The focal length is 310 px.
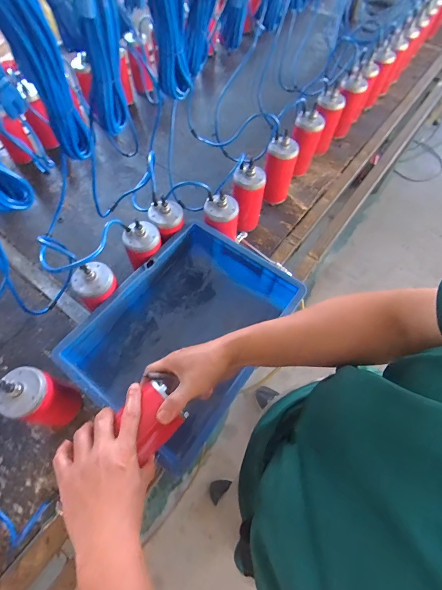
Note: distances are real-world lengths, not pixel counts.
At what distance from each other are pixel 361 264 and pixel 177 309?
1431 mm

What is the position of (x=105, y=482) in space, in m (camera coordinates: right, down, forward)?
(-0.132, 0.212, 0.361)

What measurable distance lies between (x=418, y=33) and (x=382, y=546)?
5.070ft

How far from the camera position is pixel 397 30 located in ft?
3.38

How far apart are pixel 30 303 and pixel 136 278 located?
0.968ft

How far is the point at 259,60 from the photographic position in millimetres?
860

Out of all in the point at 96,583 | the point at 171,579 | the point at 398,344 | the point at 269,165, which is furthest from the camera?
the point at 171,579

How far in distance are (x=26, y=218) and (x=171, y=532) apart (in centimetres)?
116.5

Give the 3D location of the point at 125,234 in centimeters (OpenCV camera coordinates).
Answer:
(-19.5, -12.4, 61.4)

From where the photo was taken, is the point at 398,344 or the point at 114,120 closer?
the point at 398,344

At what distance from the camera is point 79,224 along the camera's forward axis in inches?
33.29

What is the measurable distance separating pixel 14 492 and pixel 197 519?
82.3 cm

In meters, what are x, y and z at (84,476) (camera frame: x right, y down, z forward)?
(-0.159, 0.209, 0.366)

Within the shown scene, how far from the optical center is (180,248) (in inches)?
26.54

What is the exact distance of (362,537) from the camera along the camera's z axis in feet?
0.74

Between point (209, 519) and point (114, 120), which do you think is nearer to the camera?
point (114, 120)

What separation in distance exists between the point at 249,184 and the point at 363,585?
25.73 inches

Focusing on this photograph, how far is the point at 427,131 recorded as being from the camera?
1.84 meters

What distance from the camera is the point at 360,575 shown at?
213 millimetres

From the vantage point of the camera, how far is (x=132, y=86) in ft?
3.41

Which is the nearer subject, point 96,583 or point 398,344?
point 96,583

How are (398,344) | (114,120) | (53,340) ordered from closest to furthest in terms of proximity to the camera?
(398,344) → (114,120) → (53,340)

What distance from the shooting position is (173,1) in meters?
0.46
